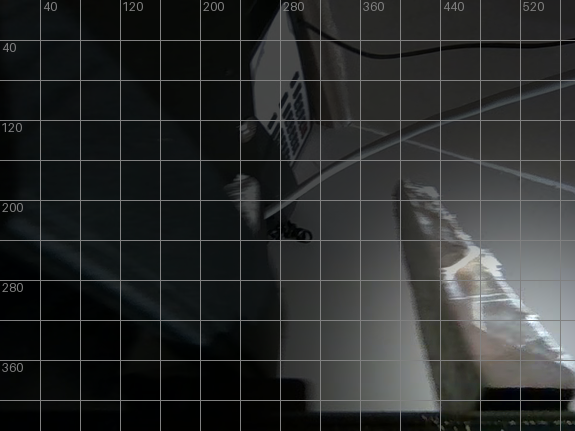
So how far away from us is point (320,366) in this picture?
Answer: ~15.6 in.
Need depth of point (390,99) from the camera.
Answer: ~15.8 in.
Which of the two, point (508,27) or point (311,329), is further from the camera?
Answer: Point (311,329).
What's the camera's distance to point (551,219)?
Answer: ~15.0 in.
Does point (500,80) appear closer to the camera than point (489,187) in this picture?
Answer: Yes.
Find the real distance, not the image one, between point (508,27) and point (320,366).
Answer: ~13.3 in.
